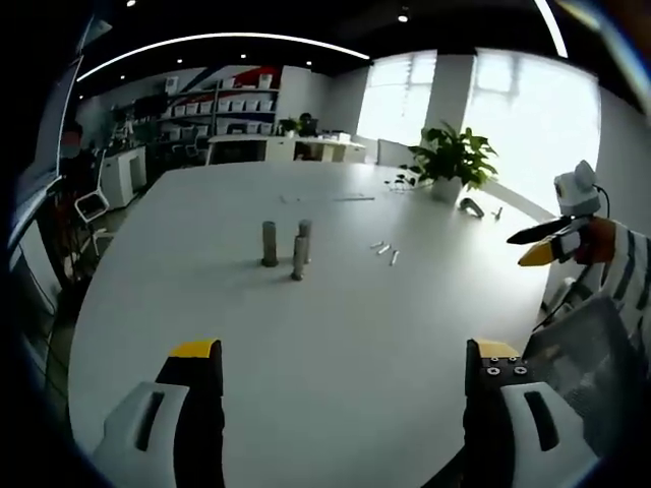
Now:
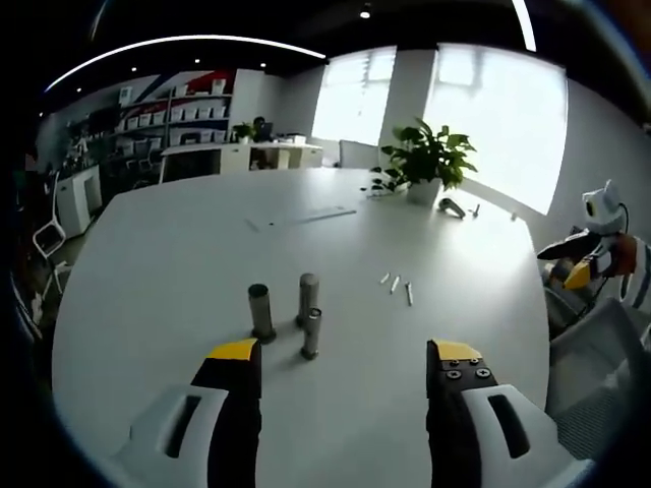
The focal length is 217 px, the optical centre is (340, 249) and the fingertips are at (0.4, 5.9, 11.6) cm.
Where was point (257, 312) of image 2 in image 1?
[267, 247]
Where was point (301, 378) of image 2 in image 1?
[285, 293]
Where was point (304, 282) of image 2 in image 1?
[301, 224]
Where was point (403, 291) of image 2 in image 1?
[389, 255]
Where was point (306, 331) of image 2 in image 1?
[295, 254]
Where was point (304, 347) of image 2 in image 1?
[294, 272]
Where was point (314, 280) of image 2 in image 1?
[310, 225]
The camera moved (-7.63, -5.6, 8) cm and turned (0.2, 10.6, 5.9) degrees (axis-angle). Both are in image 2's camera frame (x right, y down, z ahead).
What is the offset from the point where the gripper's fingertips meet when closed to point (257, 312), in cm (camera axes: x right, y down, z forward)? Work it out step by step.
In image 1: (267, 247)
Lens distortion: too large to triangulate
Depth: about 18.2 cm
Right of the camera: about -7.6 cm
Down from the camera: about 5.8 cm
From the fingertips = (right, down, depth) - fingertips = (-7.6, 5.8, 18.2) - (0.4, 5.9, 11.6) = (-8.0, -0.1, 6.6) cm
Between the fingers? no
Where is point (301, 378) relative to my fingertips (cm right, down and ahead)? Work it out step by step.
In image 1: (285, 293)
Lens distortion: too large to triangulate
Depth: about 17.4 cm
Right of the camera: about -3.7 cm
Down from the camera: about 12.1 cm
From the fingertips = (right, down, depth) - fingertips = (-3.7, 12.1, 17.4) - (0.4, 5.9, 11.6) = (-4.1, 6.2, 5.8) cm
Between the fingers? no
